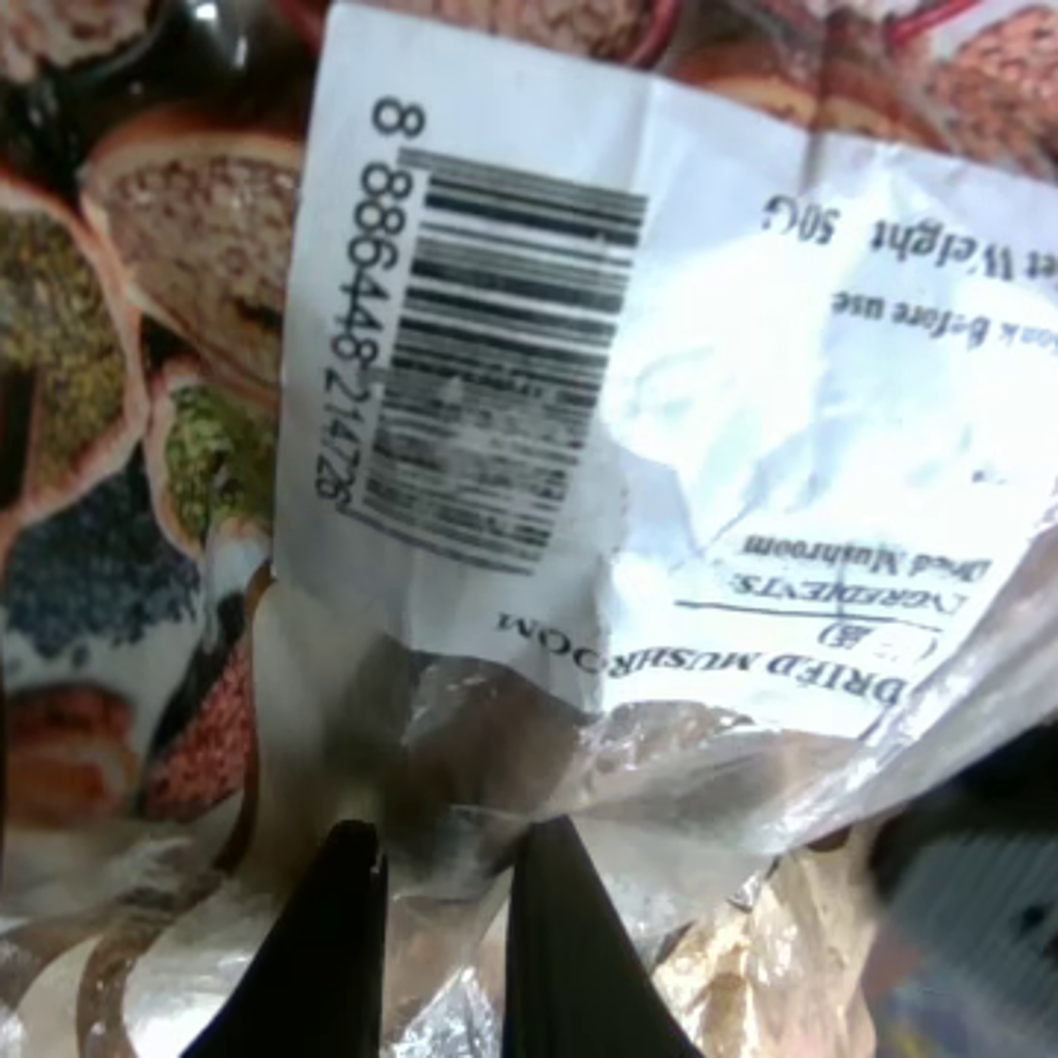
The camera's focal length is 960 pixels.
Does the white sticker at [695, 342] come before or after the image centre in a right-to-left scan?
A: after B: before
B
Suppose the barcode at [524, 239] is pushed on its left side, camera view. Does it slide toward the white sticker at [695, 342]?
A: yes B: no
A
